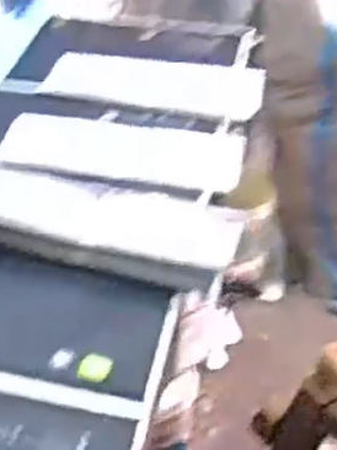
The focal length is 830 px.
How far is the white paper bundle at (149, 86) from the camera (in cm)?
124.5
